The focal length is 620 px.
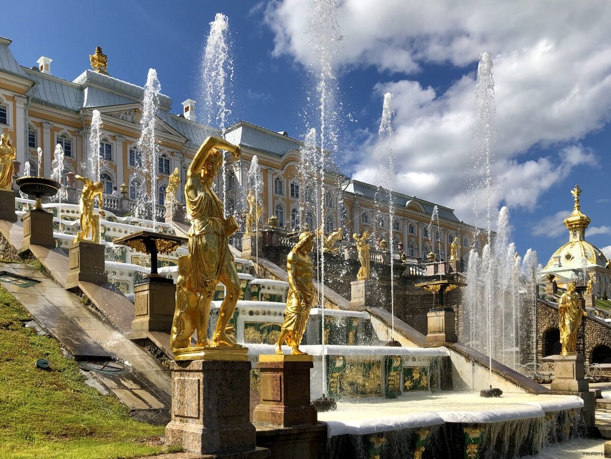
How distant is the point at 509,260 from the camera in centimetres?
3647

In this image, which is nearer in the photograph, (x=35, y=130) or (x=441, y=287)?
(x=441, y=287)

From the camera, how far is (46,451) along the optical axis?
6.43m

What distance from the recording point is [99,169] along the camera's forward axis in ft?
153

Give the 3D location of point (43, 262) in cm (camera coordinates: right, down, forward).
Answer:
(-572, 72, 1358)

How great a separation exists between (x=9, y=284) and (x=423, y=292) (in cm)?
2547

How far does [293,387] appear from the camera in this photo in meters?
8.41

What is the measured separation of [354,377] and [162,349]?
552 cm

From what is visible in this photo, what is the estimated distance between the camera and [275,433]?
25.9ft

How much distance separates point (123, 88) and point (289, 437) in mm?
48455

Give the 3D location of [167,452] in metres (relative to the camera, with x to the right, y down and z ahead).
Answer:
(-1.51, 2.43, 6.78)

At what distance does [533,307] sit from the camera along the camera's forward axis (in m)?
34.1

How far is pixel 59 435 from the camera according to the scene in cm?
705

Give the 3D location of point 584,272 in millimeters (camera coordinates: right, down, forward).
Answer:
(35046, 5409, 78125)

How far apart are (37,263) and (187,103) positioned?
5095 centimetres

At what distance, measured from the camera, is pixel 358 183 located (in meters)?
73.3

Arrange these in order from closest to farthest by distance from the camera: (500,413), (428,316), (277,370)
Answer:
(277,370) → (500,413) → (428,316)

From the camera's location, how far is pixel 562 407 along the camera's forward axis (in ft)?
43.8

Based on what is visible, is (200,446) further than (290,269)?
No

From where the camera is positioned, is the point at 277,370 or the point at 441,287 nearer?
the point at 277,370

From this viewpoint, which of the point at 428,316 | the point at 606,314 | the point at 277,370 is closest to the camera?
the point at 277,370

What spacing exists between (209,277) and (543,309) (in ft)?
99.1

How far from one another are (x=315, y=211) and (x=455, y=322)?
33.1 m
